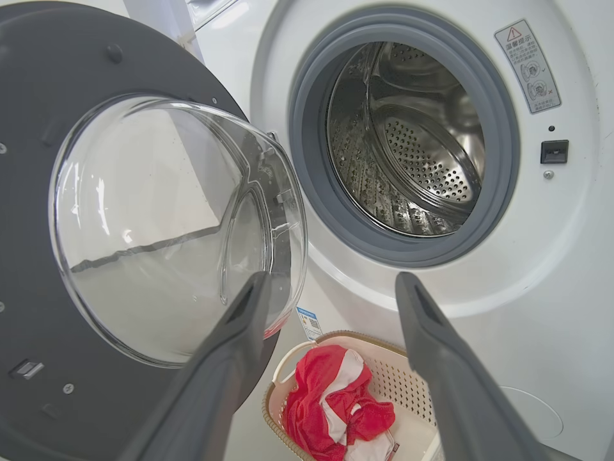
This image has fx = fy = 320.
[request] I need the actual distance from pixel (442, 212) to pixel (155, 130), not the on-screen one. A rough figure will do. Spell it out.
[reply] fifty-eight centimetres
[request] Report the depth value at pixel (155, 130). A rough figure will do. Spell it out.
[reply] twenty-six centimetres
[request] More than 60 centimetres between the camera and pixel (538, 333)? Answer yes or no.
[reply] no
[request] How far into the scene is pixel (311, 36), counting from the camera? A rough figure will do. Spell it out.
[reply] thirty-seven centimetres
